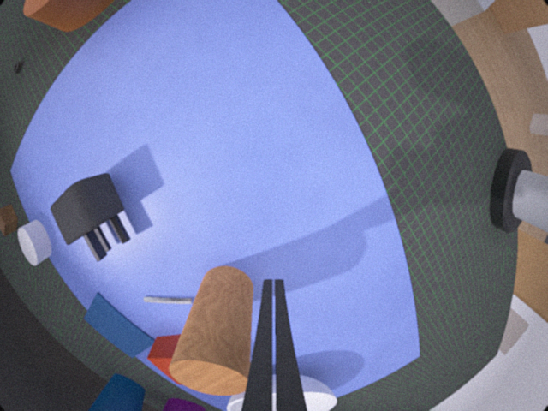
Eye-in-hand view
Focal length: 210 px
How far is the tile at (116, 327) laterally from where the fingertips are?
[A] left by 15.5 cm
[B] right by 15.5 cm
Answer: [A] left by 15.5 cm
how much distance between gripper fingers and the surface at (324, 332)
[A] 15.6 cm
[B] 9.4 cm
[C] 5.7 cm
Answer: [B] 9.4 cm
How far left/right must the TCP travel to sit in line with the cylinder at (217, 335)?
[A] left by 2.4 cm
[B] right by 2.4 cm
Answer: [A] left by 2.4 cm
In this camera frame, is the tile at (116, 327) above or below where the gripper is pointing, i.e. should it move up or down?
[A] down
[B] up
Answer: [A] down
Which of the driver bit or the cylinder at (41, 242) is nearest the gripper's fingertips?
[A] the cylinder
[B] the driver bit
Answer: [B] the driver bit
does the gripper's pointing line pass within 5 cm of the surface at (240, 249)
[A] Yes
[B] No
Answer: [A] Yes
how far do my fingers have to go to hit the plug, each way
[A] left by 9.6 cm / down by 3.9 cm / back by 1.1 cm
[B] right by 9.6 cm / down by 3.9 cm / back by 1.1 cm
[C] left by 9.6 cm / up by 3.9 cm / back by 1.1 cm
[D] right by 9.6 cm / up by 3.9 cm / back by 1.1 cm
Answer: [C] left by 9.6 cm / up by 3.9 cm / back by 1.1 cm
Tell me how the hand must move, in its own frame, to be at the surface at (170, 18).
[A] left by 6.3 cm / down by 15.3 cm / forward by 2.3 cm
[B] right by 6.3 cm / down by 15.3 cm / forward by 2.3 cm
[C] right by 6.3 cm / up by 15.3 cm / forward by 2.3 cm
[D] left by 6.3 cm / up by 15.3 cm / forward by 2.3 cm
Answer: [D] left by 6.3 cm / up by 15.3 cm / forward by 2.3 cm
